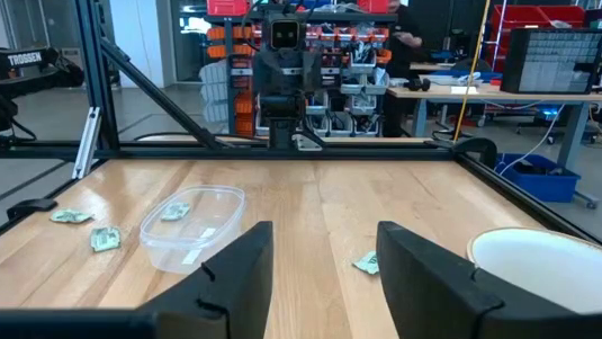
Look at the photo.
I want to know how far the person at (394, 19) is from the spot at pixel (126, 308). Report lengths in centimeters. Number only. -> 216
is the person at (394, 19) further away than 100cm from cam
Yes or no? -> yes
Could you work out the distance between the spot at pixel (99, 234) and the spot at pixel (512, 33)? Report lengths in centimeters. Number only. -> 256
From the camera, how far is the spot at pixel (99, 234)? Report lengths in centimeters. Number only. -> 44
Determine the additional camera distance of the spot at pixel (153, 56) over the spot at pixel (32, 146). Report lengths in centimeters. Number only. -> 410
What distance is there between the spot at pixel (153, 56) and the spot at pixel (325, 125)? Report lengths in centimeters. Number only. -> 353
